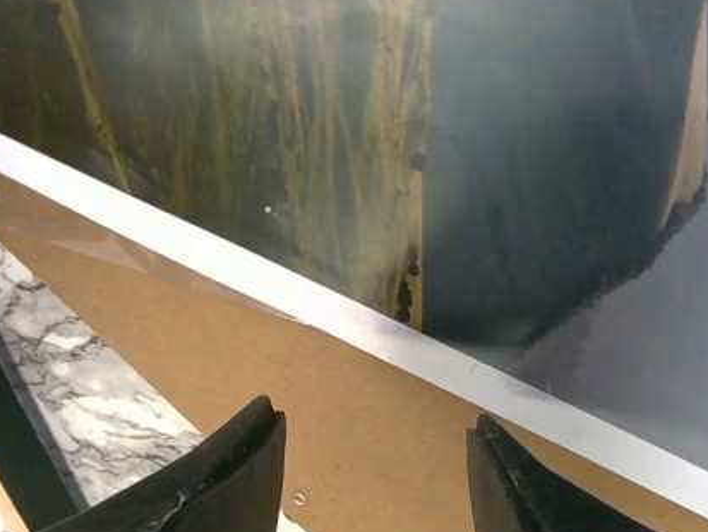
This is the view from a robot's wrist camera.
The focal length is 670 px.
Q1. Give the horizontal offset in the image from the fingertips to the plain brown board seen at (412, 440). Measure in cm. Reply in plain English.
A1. Roughly 0.9 cm right for the plain brown board seen at (412, 440).

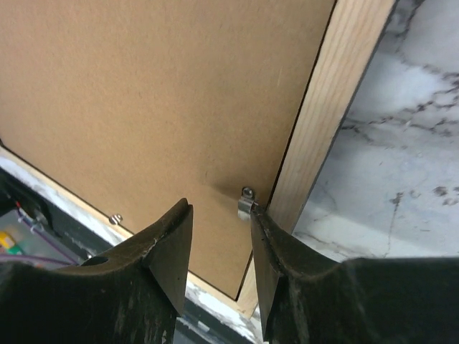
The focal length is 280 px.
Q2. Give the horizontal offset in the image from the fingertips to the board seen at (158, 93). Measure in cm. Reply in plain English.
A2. Roughly 3.3 cm left for the board.

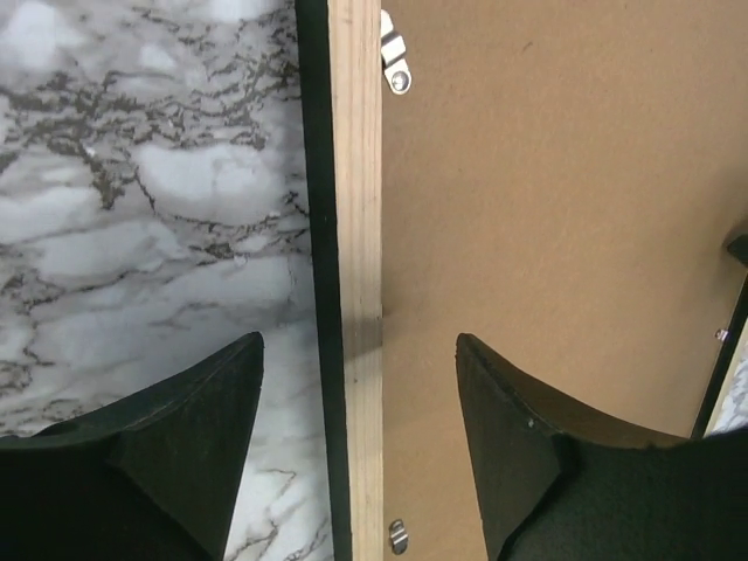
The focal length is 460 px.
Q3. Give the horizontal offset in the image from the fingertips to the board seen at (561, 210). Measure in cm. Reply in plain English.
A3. Roughly 8.8 cm right for the board seen at (561, 210).

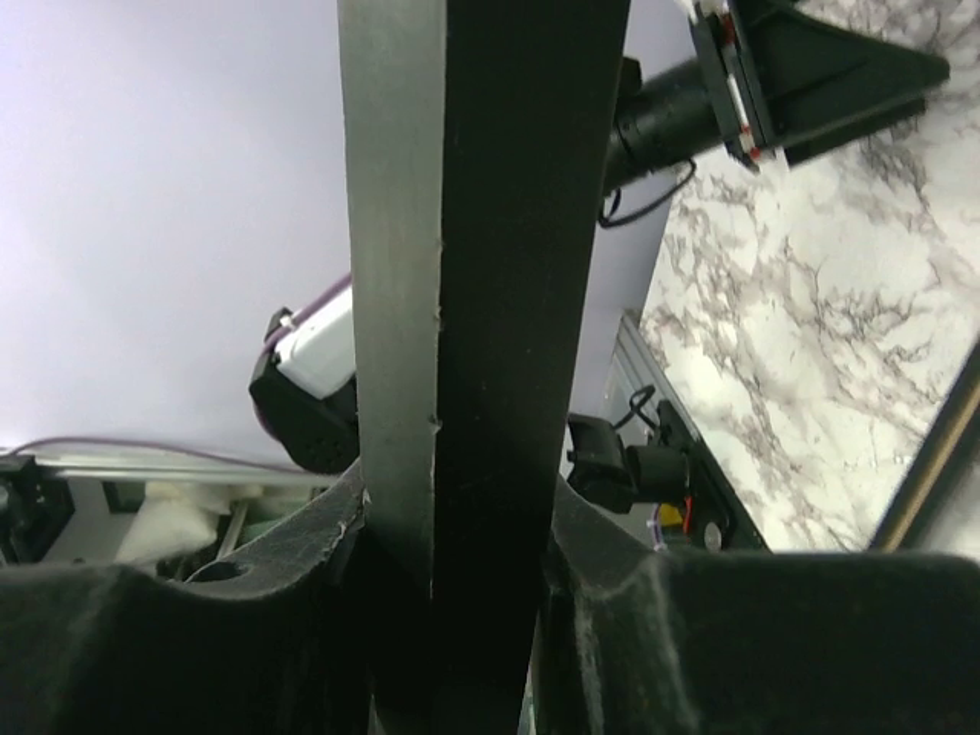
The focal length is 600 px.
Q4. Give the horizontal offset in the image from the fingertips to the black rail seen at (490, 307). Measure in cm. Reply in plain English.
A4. Roughly 0.5 cm right for the black rail seen at (490, 307).

